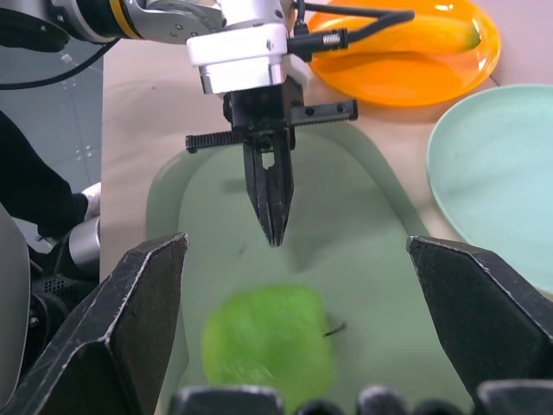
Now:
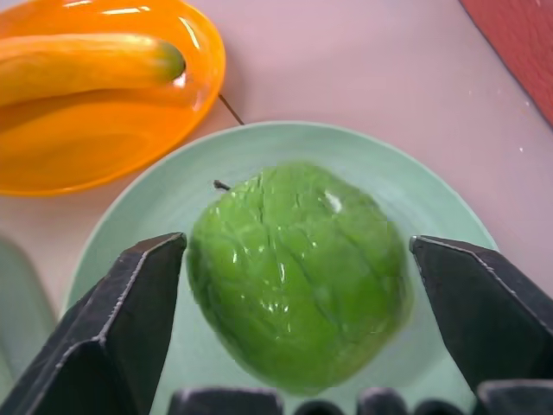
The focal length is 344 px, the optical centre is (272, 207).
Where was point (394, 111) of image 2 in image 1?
out of view
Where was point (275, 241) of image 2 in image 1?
out of view
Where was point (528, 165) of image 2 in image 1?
out of view
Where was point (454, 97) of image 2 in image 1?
out of view
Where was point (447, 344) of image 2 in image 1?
on the gripper
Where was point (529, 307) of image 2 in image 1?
on the gripper
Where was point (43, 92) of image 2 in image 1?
[377, 48]
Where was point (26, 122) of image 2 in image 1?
[359, 65]
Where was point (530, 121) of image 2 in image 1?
out of view
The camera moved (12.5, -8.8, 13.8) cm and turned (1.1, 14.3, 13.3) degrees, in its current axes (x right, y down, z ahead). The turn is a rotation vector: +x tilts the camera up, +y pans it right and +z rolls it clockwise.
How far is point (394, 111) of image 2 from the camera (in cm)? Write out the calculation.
Match in image 1: out of view, so can't triangulate
Estimated depth ≈ 23.5 cm
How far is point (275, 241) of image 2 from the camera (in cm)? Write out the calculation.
Match in image 1: out of view, so can't triangulate
Estimated depth ≈ 8.4 cm
